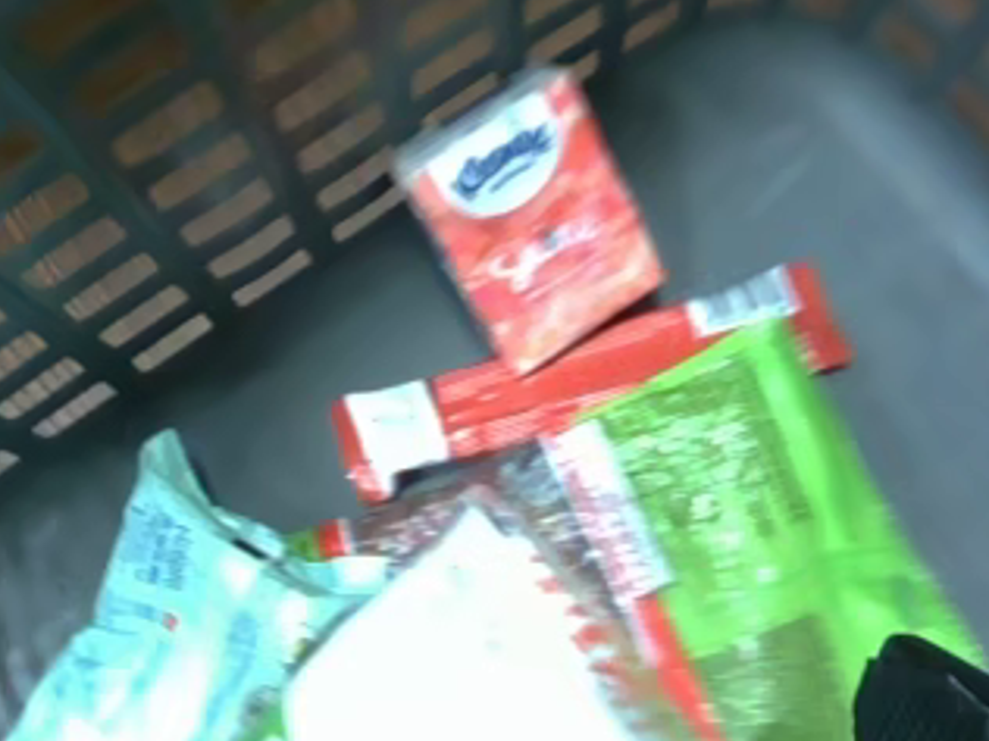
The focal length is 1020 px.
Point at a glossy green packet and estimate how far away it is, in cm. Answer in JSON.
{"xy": [799, 579], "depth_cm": 26.4}
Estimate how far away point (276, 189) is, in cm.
27.0
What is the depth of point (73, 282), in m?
0.254
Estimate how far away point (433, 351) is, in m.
0.324
